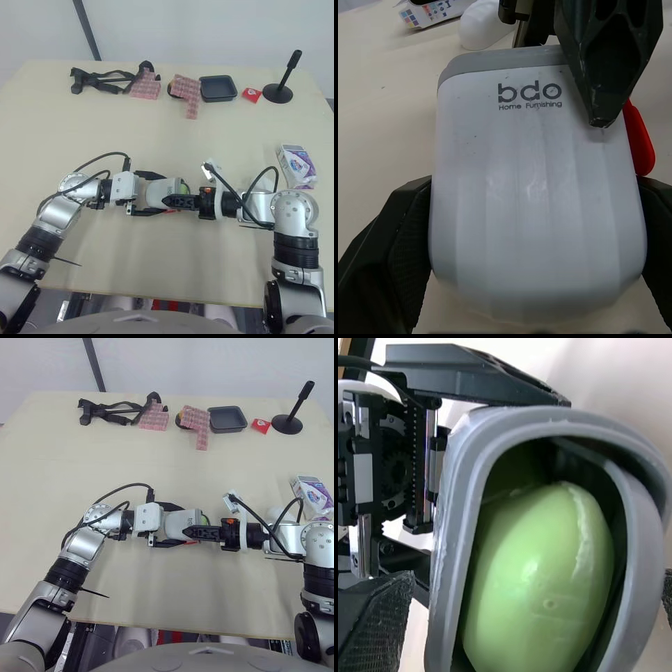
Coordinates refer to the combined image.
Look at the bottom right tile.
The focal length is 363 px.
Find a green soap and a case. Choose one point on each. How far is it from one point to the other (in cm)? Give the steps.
Green soap: pixel (537, 591), depth ≈ 6.4 cm
Case: pixel (449, 517), depth ≈ 6.9 cm
Difference across the image ≈ 2.1 cm
Depth difference = 6.9 - 6.4 = 0.5 cm
Total distance = √(difference across the image² + depth difference²) = √(2.1² + 0.5²) = 2.2 cm
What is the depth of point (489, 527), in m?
0.074
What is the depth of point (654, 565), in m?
0.066
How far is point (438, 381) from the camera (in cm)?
11.4
